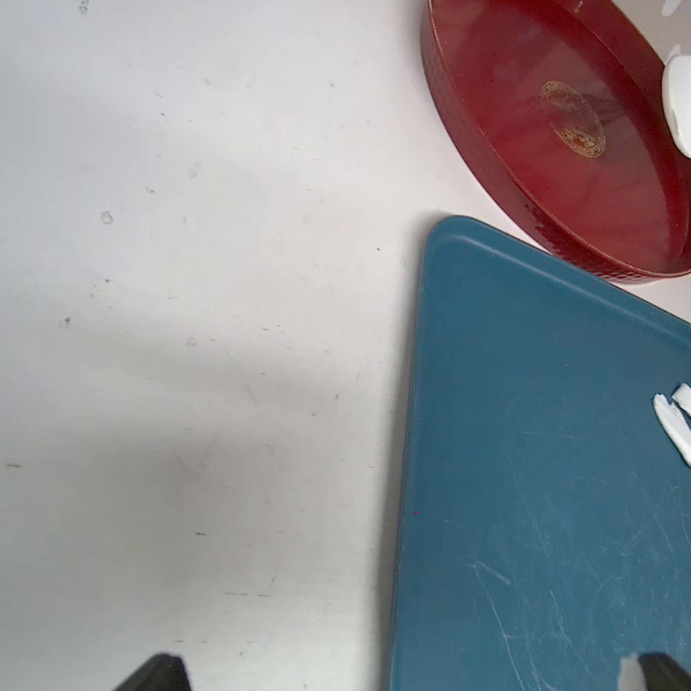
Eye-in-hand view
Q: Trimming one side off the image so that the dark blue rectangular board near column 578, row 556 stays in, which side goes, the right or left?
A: Left
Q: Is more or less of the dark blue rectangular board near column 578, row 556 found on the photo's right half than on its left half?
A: More
